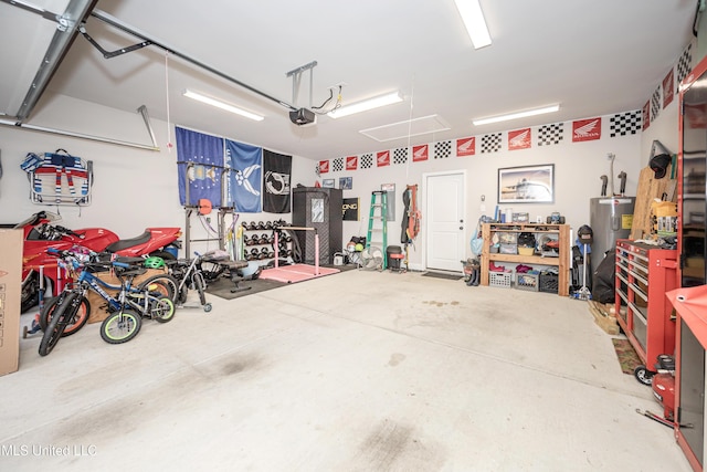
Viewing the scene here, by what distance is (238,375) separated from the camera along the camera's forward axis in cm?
218

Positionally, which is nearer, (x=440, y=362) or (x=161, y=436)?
(x=161, y=436)

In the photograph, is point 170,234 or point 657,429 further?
point 170,234

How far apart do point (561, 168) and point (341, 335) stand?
16.5 ft

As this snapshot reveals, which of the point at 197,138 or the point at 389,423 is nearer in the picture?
the point at 389,423

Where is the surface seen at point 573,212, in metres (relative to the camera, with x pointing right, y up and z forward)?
(3.95, 0.42, 5.02)

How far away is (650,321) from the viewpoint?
6.77ft

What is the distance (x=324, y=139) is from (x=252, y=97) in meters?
2.25

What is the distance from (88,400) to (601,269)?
5633 mm

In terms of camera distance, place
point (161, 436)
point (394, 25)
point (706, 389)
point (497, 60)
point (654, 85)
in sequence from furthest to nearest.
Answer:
point (654, 85), point (497, 60), point (394, 25), point (161, 436), point (706, 389)

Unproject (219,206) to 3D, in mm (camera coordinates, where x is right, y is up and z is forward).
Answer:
(-2841, 631, 5926)

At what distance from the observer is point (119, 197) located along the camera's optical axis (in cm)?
468

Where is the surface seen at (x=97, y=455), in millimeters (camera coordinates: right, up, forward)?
(-1300, -1118, 1424)

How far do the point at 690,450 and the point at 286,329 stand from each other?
9.57ft

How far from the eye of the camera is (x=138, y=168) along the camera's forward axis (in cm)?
489

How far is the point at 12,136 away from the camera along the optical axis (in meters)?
3.80

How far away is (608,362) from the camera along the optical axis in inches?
94.0

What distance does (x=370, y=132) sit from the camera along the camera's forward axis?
5684mm

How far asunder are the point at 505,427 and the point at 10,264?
3754 millimetres

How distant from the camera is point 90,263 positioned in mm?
2807

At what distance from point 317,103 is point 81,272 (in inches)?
139

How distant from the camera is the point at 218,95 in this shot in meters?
4.04

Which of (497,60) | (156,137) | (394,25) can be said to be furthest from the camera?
(156,137)
